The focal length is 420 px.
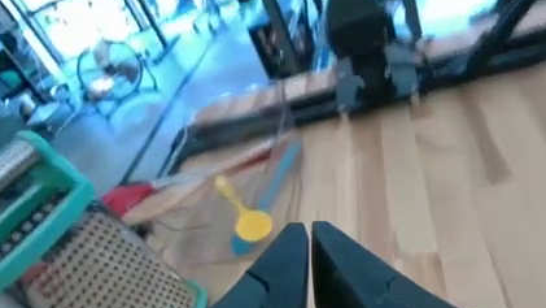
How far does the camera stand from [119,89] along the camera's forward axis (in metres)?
3.927

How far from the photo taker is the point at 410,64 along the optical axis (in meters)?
0.625

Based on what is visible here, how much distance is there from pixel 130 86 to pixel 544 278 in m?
3.982

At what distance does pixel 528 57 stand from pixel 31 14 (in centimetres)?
494.8

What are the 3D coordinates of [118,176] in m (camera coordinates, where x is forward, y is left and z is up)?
(2.816, 1.037, -0.149)

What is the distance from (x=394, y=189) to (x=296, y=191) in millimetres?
134

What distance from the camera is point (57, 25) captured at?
177.05 inches

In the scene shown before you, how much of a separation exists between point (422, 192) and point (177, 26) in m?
4.723

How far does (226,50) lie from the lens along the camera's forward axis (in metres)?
3.976

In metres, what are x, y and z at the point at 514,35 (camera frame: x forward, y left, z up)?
(0.623, -0.357, 0.175)

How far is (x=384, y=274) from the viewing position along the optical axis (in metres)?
0.074

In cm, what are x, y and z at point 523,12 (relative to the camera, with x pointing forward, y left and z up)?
(54.2, -32.2, 18.2)

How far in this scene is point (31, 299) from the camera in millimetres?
315

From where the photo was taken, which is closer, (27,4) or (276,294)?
(276,294)

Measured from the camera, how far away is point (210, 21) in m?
4.828

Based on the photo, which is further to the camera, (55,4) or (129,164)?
(55,4)

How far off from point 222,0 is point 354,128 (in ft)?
13.992

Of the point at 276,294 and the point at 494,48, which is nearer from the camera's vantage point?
the point at 276,294

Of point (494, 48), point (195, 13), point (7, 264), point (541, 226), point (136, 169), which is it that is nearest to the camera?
point (7, 264)

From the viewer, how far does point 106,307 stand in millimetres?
357

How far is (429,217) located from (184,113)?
290.5 centimetres

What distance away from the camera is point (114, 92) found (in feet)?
12.918

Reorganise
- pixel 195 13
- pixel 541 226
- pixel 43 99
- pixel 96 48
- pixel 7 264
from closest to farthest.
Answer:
pixel 7 264, pixel 541 226, pixel 96 48, pixel 43 99, pixel 195 13
